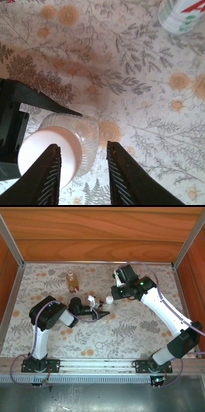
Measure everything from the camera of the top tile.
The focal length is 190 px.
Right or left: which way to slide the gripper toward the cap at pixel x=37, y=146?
left
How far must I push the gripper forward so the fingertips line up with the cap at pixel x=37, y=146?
2.0 centimeters
